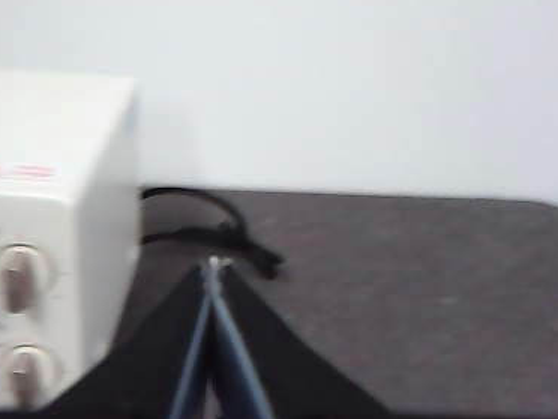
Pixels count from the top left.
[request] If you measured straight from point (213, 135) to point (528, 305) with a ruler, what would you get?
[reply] Around 37.6 cm, point to point.
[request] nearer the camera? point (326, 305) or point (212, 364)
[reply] Point (212, 364) sits closer.
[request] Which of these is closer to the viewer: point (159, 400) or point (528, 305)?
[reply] Point (159, 400) is closest.
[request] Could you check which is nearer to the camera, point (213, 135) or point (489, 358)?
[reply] Point (489, 358).
